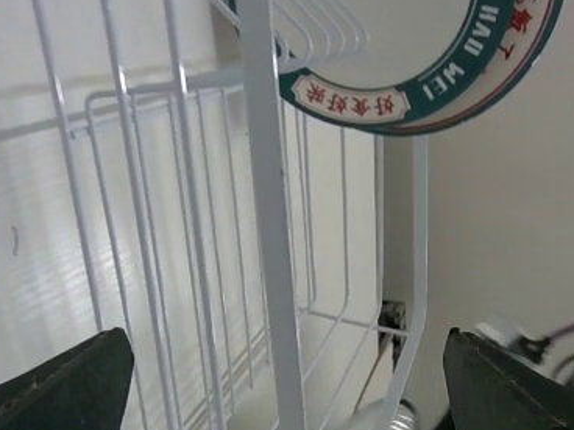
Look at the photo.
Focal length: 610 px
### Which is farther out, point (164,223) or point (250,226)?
point (250,226)

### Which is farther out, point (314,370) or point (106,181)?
point (314,370)

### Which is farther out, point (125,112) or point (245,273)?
point (245,273)

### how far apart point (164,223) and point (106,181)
5.5 centimeters

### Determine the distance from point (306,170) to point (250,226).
12.0 centimeters

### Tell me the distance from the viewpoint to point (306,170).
55.0 centimeters

